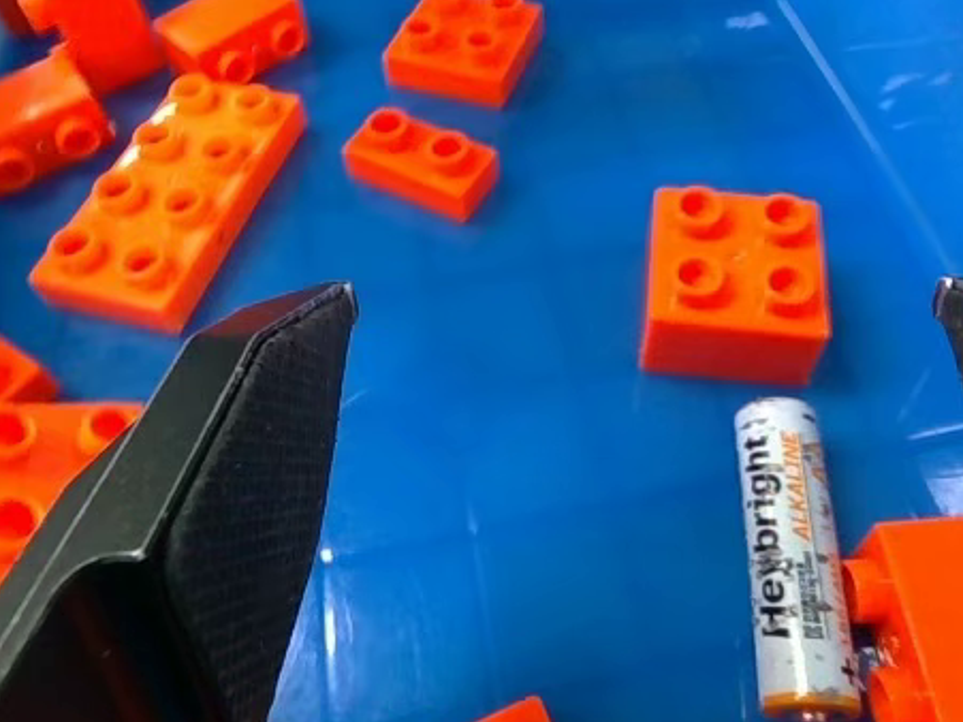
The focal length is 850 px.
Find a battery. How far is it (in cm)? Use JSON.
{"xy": [803, 641], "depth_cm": 12.7}
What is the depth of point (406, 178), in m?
0.189
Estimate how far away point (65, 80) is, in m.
0.199
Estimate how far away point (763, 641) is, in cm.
13.0
